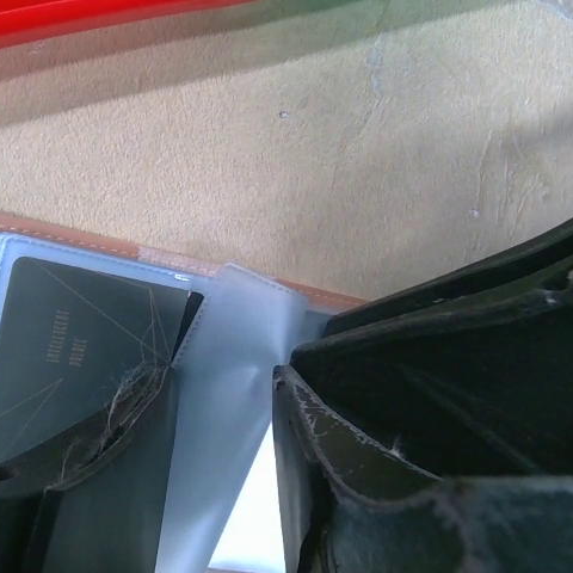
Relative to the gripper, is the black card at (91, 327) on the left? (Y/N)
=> Y
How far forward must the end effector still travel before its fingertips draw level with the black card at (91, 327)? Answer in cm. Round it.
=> 1 cm ahead.
